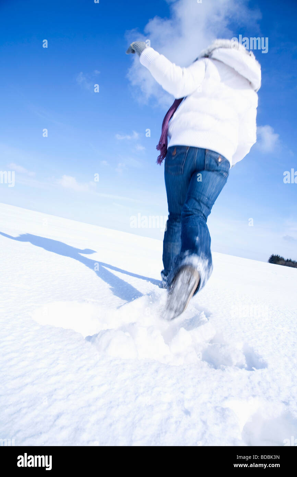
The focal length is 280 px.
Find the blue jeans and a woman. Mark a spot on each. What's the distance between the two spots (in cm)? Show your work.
Blue jeans: pixel (191, 209), depth ≈ 148.8 cm
Woman: pixel (200, 152), depth ≈ 155.2 cm
Gap across the image ≈ 32.2 cm
Depth gap = 155.2 - 148.8 = 6.4 cm
Straight-line distance = √(gap across the image² + depth gap²) = √(32.2² + 6.4²) = 32.8 cm
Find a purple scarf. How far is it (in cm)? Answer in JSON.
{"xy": [165, 130], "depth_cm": 177.9}
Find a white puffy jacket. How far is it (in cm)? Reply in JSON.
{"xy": [211, 99], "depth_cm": 155.7}
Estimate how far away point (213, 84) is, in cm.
154.8
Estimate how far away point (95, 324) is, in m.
1.327
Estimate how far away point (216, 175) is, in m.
1.557
